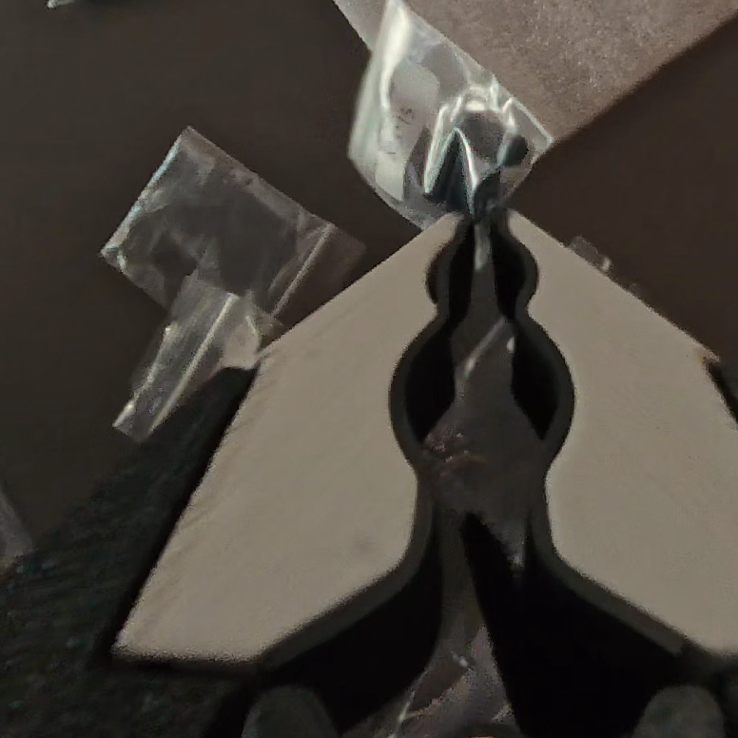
**What distance is the surface at x=611, y=350 from the camera at?**
Around 3.7 inches.

**depth from camera for the surface at x=231, y=184**
Around 7.6 inches.

**Distance of the surface at x=562, y=110 from the lens?**
Around 6.4 inches.

**Q: distance between the surface at x=660, y=86 and the surface at x=611, y=350?**
Around 3.6 inches.

**What depth does the camera see the surface at x=660, y=86 at?**
Around 6.1 inches.

**Please verify whether the lens is less than 10 inches from the surface at x=240, y=3. Reply YES or NO.**
YES.

**Please report the distance between the lens and the surface at x=267, y=383.**
Around 3.8 inches.

**How far off is the surface at x=193, y=460 from whoever took this picture?**
Around 3.4 inches.

